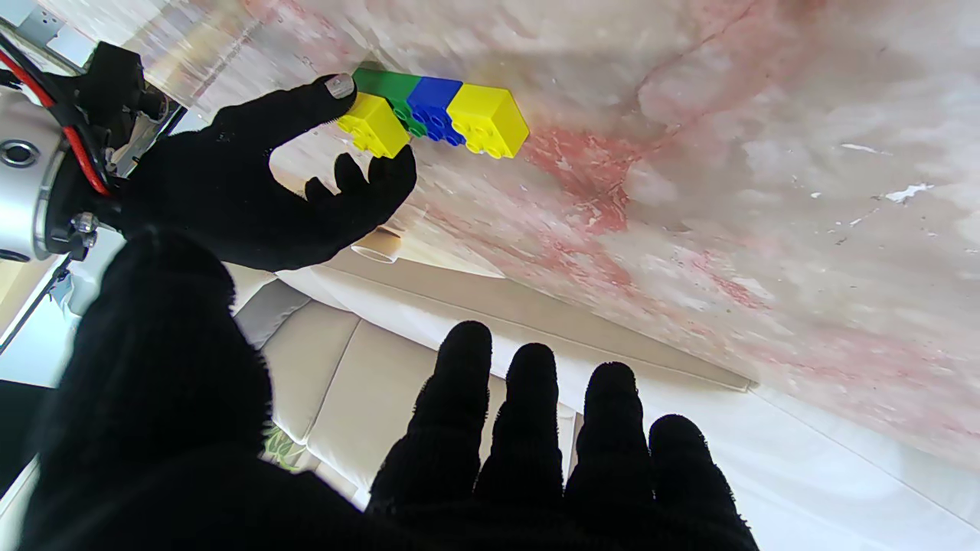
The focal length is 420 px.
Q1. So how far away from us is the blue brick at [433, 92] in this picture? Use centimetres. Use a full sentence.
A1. The camera depth at the blue brick at [433, 92] is 23.1 cm.

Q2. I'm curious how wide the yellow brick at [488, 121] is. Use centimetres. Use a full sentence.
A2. From the image, the width of the yellow brick at [488, 121] is estimated at 4.3 cm.

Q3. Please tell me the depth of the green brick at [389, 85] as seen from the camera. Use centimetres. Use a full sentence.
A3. The green brick at [389, 85] lies at roughly 25.1 cm from the camera.

